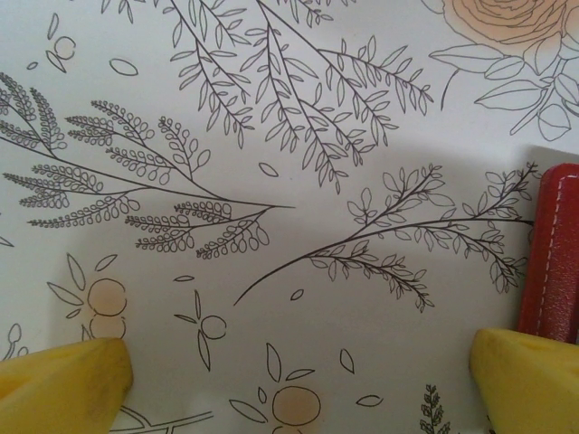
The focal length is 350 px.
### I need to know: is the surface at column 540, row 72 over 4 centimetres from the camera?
yep

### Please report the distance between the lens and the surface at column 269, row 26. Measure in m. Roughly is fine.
0.09 metres

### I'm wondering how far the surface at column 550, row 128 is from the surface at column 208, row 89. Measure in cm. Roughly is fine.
9 centimetres

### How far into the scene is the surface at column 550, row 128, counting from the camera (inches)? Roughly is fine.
4 inches

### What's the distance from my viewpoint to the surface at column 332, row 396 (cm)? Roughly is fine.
9 centimetres

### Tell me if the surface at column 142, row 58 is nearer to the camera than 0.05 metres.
nope

